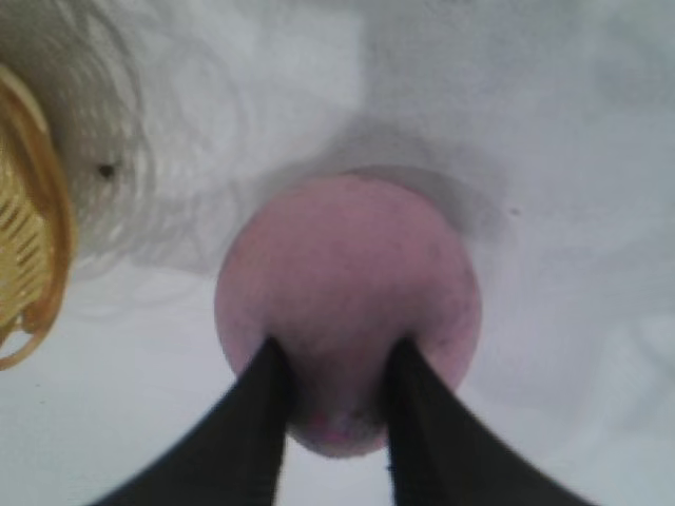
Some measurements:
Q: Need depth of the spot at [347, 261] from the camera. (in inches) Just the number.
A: 4.6
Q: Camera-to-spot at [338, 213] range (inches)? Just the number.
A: 4.9
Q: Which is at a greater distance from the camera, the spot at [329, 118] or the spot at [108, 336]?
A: spot at [108, 336]
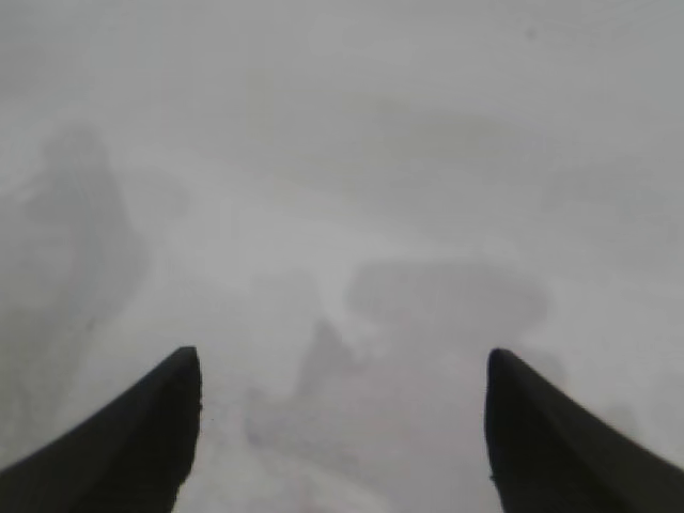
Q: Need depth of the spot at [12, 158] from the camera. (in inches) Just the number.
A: 13.5
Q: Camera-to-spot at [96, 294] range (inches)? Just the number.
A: 12.3
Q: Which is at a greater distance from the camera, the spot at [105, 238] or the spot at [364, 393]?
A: spot at [105, 238]
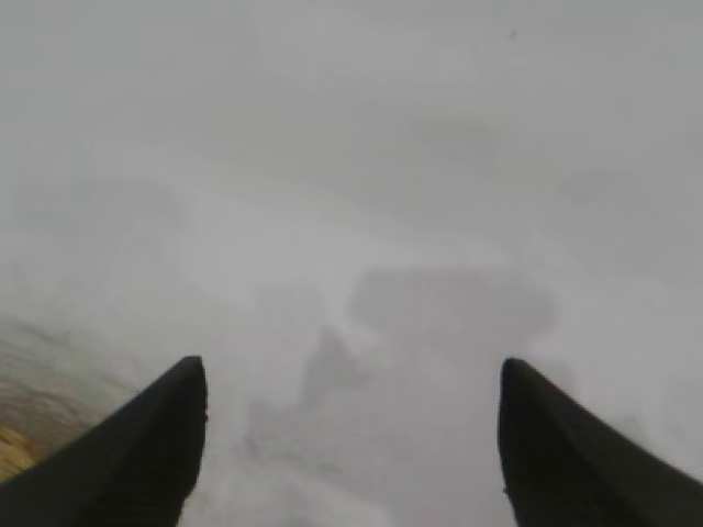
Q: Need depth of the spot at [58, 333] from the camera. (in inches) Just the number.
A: 12.1
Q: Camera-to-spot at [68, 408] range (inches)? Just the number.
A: 11.7
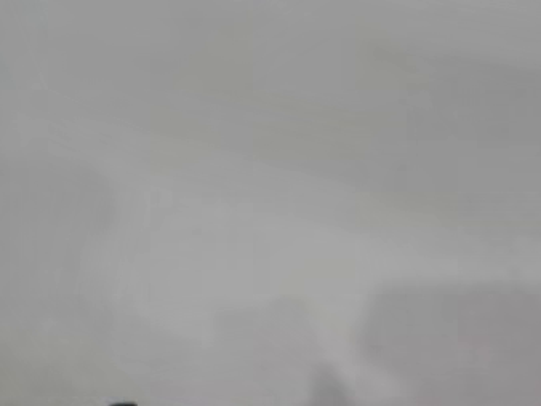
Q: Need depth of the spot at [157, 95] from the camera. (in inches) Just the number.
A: 13.2
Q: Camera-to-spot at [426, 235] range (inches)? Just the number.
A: 11.3
